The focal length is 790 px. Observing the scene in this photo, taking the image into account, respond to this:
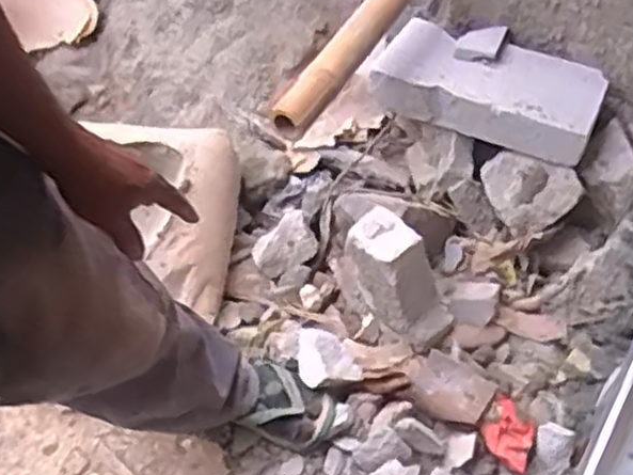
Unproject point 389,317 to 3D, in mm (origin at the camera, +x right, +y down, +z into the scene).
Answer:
(115, 127, 1230)

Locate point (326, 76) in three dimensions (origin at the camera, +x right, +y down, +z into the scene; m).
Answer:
(0.015, -0.232, 1.148)

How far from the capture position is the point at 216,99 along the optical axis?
153.4cm

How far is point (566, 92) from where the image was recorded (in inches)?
49.76

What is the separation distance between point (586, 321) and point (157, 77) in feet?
3.098

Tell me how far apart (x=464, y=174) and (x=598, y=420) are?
1.502ft

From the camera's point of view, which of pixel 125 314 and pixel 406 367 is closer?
pixel 125 314

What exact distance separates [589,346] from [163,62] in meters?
0.969

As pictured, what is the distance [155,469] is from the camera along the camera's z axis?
3.878ft

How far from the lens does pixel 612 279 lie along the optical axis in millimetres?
1180

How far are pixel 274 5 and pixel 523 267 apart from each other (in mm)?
649

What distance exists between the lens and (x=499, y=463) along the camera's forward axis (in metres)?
1.122

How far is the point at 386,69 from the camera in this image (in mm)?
1339

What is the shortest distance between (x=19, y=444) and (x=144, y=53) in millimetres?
786

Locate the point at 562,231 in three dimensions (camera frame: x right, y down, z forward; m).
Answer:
(0.426, -0.011, 1.334)

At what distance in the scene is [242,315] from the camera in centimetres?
130.5

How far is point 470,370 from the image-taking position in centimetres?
119.7

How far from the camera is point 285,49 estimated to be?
57.07 inches

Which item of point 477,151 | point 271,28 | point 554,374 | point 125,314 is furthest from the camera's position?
point 271,28

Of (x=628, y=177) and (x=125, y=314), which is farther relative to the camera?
(x=628, y=177)

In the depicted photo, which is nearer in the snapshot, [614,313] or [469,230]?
[614,313]

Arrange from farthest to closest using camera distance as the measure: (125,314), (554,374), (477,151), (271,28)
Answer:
(271,28)
(477,151)
(554,374)
(125,314)

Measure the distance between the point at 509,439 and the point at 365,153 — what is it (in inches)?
22.96
